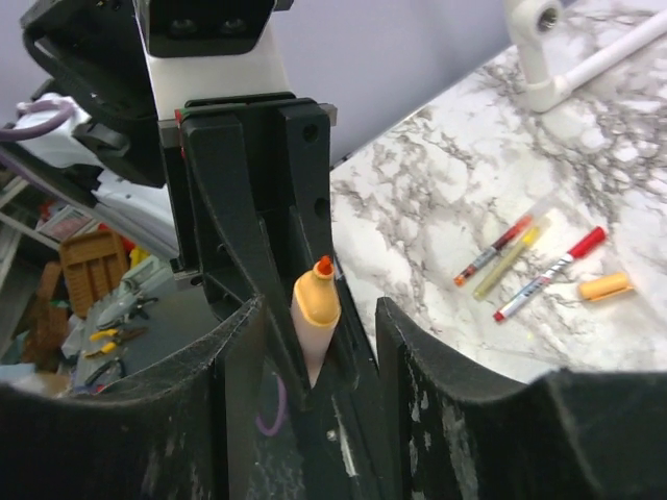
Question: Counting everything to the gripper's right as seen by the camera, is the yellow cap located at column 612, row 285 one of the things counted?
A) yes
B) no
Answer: A

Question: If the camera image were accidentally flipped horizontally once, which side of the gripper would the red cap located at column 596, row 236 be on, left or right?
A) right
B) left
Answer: B

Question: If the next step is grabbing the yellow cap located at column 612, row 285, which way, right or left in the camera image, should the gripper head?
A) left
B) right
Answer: B

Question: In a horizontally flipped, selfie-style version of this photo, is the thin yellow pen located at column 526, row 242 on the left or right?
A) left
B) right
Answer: A

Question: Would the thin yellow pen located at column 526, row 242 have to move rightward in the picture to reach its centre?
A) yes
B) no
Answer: B

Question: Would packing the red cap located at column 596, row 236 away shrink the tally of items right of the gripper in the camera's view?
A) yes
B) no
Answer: A

